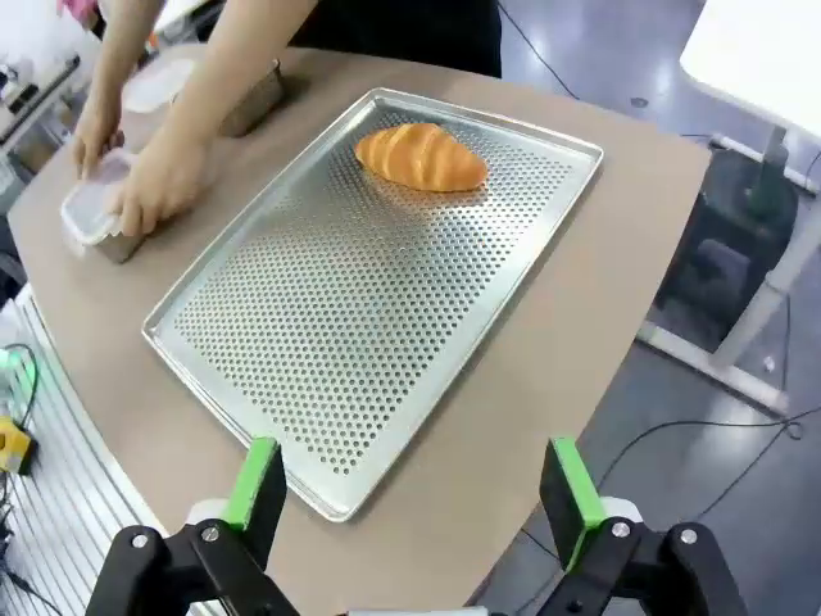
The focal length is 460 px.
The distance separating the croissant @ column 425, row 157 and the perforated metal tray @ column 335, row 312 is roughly 16 centimetres.
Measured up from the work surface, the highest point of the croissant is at 5 centimetres.
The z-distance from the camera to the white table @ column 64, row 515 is 51 centimetres.
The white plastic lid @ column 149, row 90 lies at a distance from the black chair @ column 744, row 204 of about 136 centimetres.
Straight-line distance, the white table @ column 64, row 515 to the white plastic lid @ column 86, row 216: 45 centimetres.
